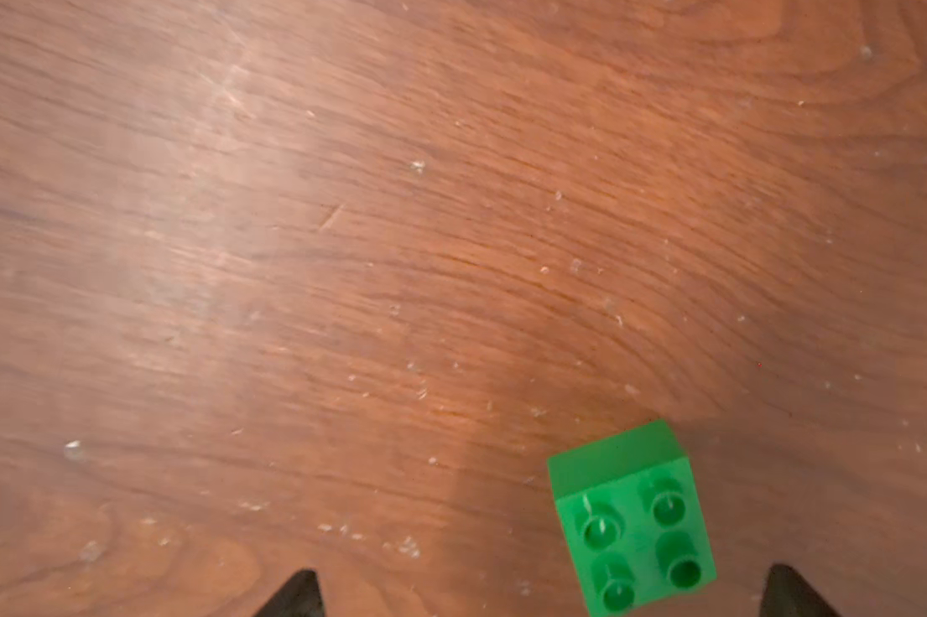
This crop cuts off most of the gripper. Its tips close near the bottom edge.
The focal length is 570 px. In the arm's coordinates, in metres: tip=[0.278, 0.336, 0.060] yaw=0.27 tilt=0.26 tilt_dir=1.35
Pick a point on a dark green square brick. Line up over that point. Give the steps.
Dark green square brick: pixel (621, 484)
Going straight down, the gripper lands at: (526, 447)
Offset right in the picture ~ 0.019 m
Offset up in the picture ~ 0.002 m
Picture right, in the arm's axes = (cos(yaw), sin(yaw)) = (cos(0.27), sin(0.27)) = (0.964, 0.267)
Picture up, in the arm's axes = (-sin(yaw), cos(yaw)) = (-0.267, 0.964)
Move = offset right * picture right + offset up * picture up = 0.019 * (0.964, 0.267) + 0.002 * (-0.267, 0.964) = (0.018, 0.007) m
New position = tip + move = (0.278, 0.336) + (0.018, 0.007) = (0.296, 0.343) m
Length of the move = sqrt(0.018**2 + 0.007**2) = 0.019 m
Lined up before the move (within 0.02 m)? 0.019 < 0.02, so yes
